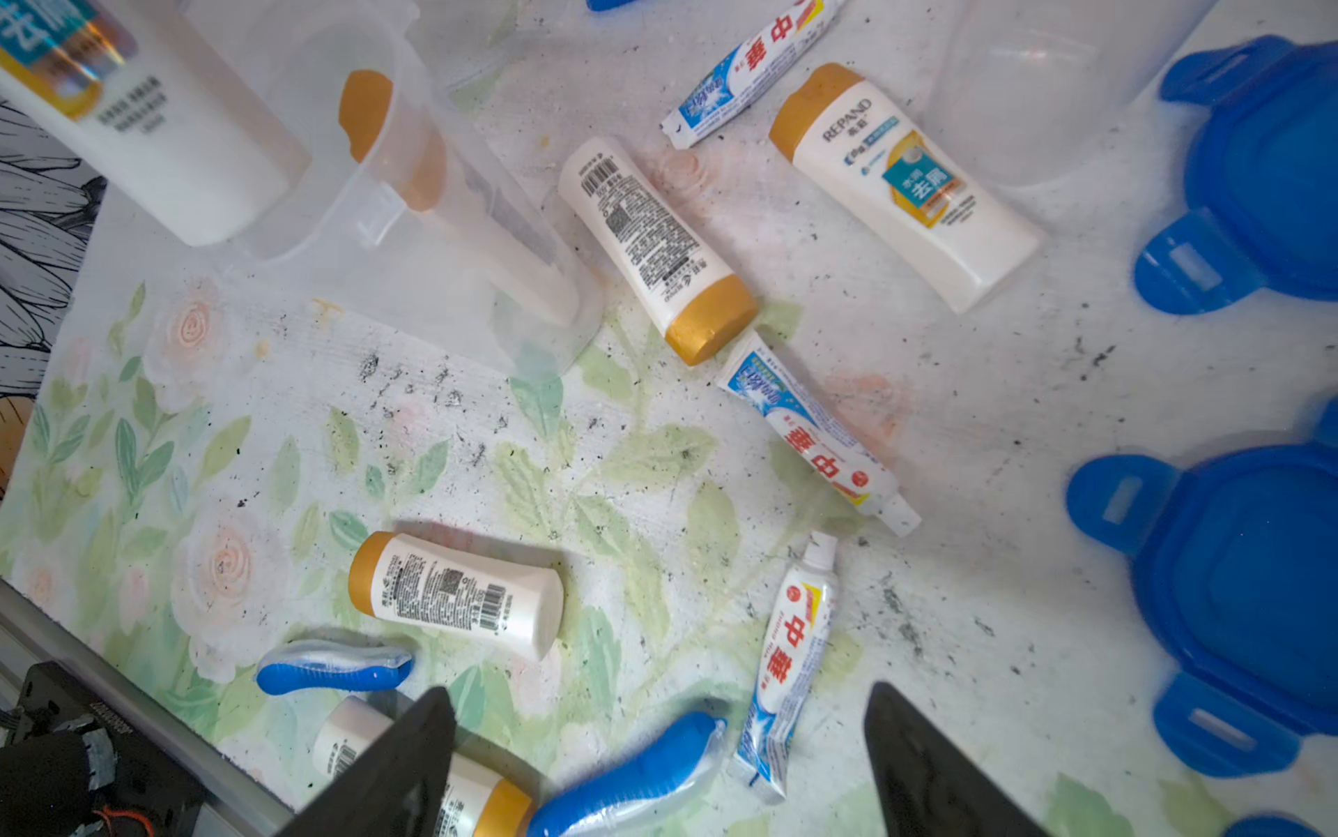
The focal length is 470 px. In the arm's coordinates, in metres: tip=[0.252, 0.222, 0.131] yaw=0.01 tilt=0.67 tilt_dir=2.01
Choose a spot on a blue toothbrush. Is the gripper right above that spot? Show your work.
Blue toothbrush: pixel (636, 778)
Going straight down, the gripper lands at: (744, 597)
Gap right in the image ≈ -0.046 m
Gap up in the image ≈ -0.072 m
Image right, in the arm's axes = (cos(yaw), sin(yaw)) = (cos(0.01), sin(0.01)) = (1.000, 0.010)
Image up, in the arm's axes = (-sin(yaw), cos(yaw)) = (-0.010, 1.000)
Move = gap right · image right + gap up · image up = -0.046 · (1.000, 0.010) + (-0.072) · (-0.010, 1.000) = (-0.045, -0.072) m
New position = tip + move = (0.252, 0.222) + (-0.045, -0.072) = (0.207, 0.150) m
Distance to move = √((-0.045)² + (-0.072)²) = 0.085 m
Lined up (within 0.02 m)? 0.085 ≥ 0.02, so no
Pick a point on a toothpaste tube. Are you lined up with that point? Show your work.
Toothpaste tube: pixel (793, 653)
Going straight down, the gripper lands at: (744, 597)
Gap right in the image ≈ 0.022 m
Gap up in the image ≈ -0.017 m
Image right, in the arm's axes = (cos(yaw), sin(yaw)) = (cos(0.01), sin(0.01)) = (1.000, 0.010)
Image up, in the arm's axes = (-sin(yaw), cos(yaw)) = (-0.010, 1.000)
Move = gap right · image right + gap up · image up = 0.022 · (1.000, 0.010) + (-0.017) · (-0.010, 1.000) = (0.022, -0.017) m
New position = tip + move = (0.252, 0.222) + (0.022, -0.017) = (0.274, 0.205) m
Distance to move = √(0.022² + (-0.017)²) = 0.028 m
Lined up (within 0.02 m)? 0.028 ≥ 0.02, so no
